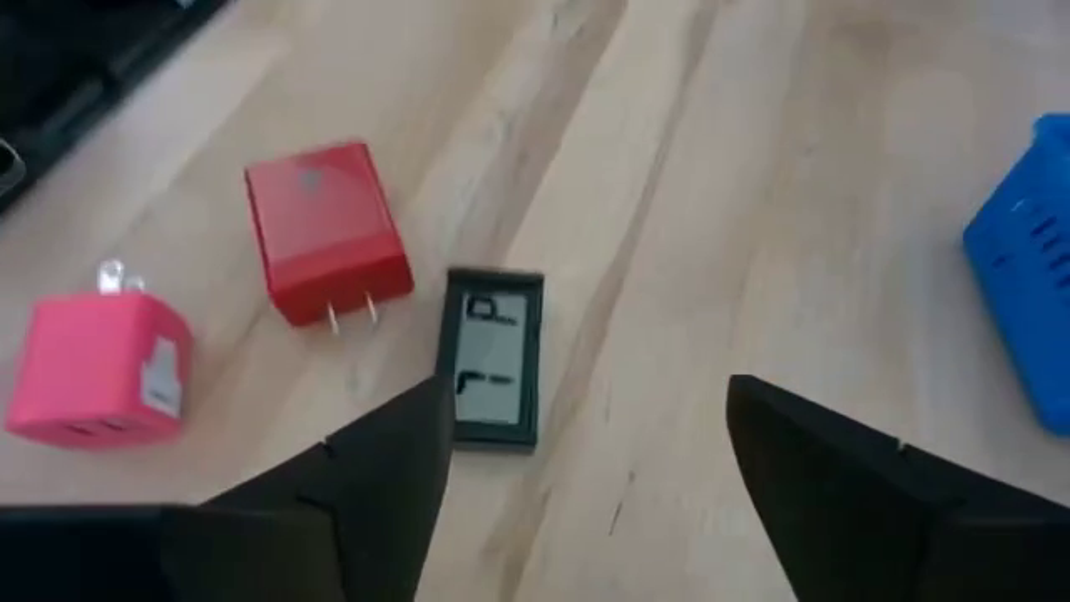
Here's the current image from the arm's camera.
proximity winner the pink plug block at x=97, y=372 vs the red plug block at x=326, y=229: pink plug block
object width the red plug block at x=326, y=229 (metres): 0.043
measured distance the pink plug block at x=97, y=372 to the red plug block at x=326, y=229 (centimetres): 7.4
